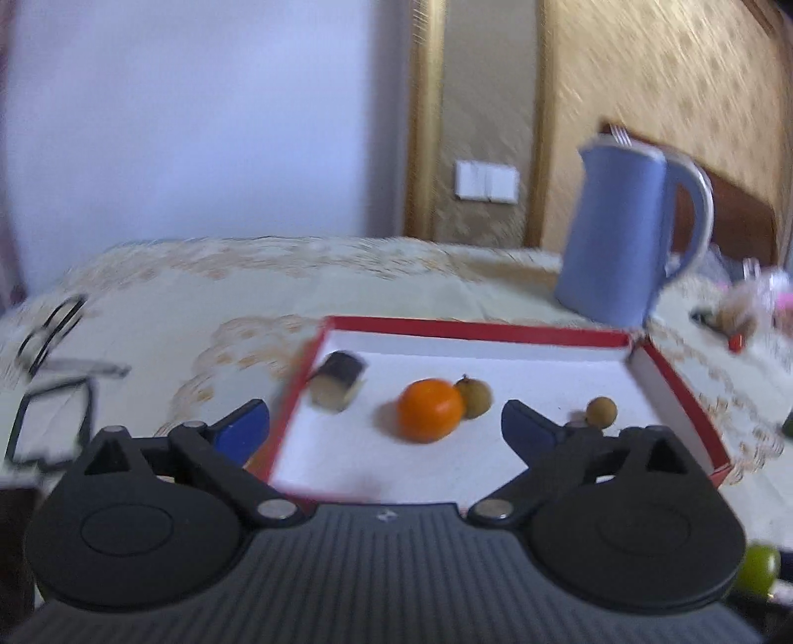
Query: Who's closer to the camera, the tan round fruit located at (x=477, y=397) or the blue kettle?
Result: tan round fruit
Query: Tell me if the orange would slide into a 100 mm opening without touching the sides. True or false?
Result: true
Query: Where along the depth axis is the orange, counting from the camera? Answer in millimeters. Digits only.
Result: 229
